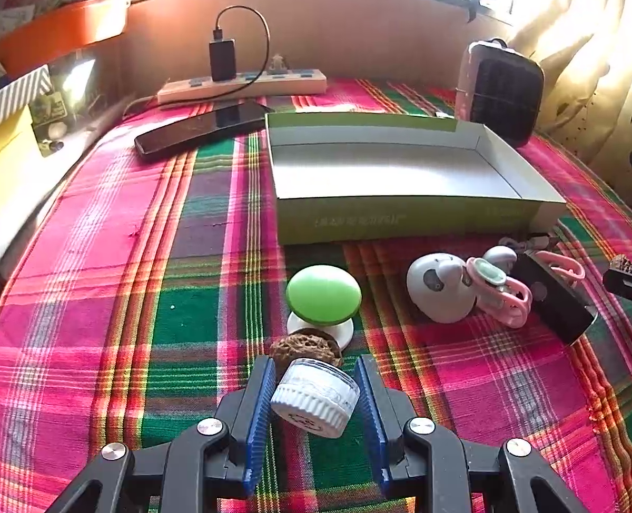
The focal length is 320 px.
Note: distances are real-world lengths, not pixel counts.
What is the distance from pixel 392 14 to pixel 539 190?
475mm

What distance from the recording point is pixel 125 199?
0.790ft

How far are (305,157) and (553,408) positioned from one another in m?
0.272

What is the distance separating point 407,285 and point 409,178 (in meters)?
0.125

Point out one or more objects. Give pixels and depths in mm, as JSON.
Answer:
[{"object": "green-topped mushroom toy", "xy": [322, 293], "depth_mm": 142}, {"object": "brown walnut", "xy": [305, 348], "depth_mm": 123}, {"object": "white ribbed lid", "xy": [314, 398], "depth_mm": 96}, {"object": "white mouse-shaped gadget", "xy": [440, 288], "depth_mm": 163}]

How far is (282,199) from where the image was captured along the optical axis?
0.583 ft

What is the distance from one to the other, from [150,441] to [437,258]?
175 millimetres

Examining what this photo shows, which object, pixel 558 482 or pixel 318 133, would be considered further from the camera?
pixel 318 133

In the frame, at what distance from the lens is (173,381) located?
5.40 inches

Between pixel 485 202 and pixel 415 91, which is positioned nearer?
pixel 485 202

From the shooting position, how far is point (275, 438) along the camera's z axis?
0.400 feet

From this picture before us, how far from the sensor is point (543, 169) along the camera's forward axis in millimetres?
341

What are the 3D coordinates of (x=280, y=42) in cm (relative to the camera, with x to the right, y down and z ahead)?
(-6.5, -40.7, 51.6)

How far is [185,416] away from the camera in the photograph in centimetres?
12.5

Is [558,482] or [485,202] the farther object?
[485,202]

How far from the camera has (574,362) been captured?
148 millimetres

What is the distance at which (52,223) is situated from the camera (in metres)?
0.219

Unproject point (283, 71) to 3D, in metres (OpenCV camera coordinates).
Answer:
(-0.050, -0.292, 0.450)
